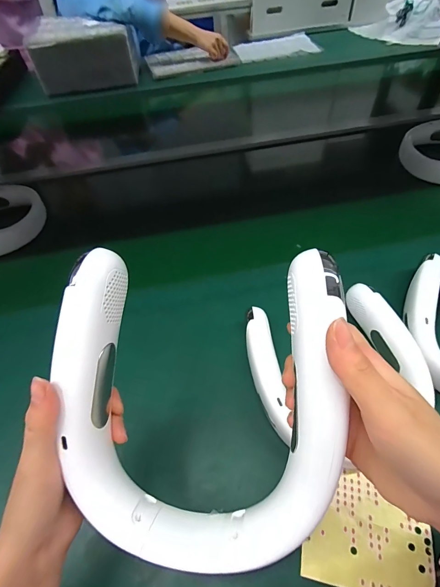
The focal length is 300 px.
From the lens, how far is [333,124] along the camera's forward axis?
60.61 inches

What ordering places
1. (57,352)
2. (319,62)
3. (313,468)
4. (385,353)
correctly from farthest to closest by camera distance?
(319,62) → (385,353) → (57,352) → (313,468)

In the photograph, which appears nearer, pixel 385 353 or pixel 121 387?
pixel 385 353

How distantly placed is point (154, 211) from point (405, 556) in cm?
101.8

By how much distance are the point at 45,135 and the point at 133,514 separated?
5.433ft

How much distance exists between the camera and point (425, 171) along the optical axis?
0.637 metres

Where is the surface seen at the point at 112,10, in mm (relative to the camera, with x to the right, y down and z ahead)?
(-372, -977, 1049)

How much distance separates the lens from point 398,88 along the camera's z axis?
6.639 ft

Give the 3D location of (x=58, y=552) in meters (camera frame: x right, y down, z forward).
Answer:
(-0.112, 0.179, 0.213)

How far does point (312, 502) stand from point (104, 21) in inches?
58.74

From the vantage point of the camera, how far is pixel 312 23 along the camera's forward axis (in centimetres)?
128.9

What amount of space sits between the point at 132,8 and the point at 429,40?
1.086 m

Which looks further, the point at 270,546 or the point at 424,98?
the point at 424,98

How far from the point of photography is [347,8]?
49.76 inches

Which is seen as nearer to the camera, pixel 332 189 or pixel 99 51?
pixel 99 51

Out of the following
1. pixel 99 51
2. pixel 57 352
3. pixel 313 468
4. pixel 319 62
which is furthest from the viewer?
pixel 319 62

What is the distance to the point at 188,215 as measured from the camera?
1095 mm

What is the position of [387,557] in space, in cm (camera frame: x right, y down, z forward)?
(15.3, 24.1, 27.9)

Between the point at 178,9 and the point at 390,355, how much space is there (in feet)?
5.686

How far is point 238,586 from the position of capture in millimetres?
279

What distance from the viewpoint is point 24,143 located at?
4.685 feet

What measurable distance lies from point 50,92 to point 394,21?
4.378 feet

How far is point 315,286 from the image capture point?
0.578ft
